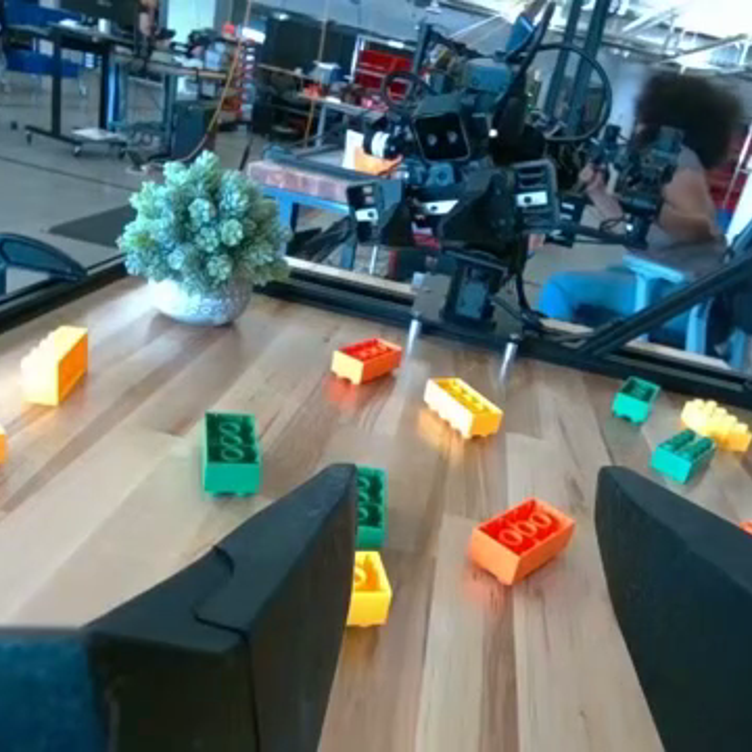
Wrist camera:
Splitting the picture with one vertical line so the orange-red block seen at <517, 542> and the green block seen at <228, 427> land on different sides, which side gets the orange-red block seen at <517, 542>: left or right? right
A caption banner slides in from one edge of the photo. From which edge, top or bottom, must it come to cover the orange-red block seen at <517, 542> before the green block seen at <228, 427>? bottom
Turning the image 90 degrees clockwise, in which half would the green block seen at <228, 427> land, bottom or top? top
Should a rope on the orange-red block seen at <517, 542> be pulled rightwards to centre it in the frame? no
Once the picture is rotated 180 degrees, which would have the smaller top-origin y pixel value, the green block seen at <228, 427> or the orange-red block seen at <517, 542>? the orange-red block
